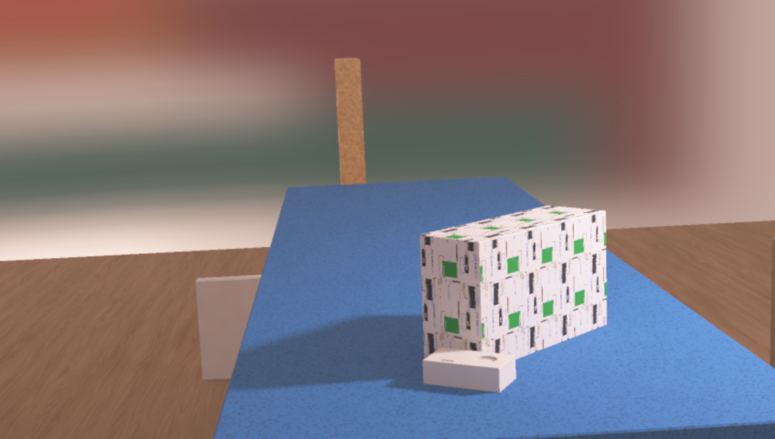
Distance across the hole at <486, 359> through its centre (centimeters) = 2.6
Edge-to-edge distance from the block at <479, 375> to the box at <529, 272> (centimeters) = 0.7
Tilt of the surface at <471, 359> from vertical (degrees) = 88
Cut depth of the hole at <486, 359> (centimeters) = 0.3
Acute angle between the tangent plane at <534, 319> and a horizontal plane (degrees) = 90
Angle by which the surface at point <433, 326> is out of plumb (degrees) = 0
